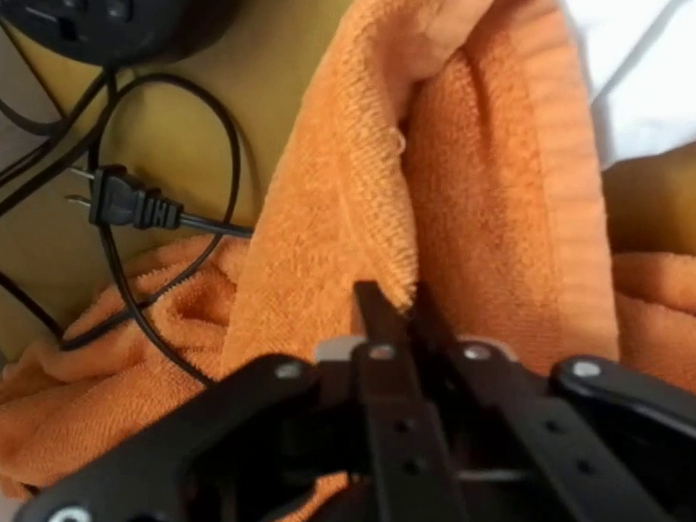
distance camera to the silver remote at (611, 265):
Not in frame
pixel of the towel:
(326, 227)
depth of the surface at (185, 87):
243 millimeters
